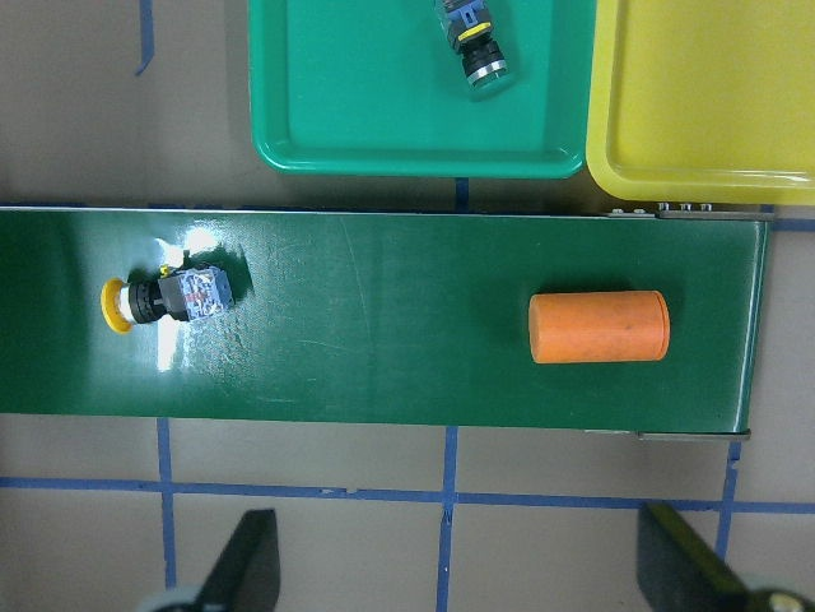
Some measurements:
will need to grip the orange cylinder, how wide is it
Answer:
About 4.5 centimeters.
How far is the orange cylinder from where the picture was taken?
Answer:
Maybe 38.2 centimeters.
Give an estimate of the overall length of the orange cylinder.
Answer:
8.8 centimeters, roughly.
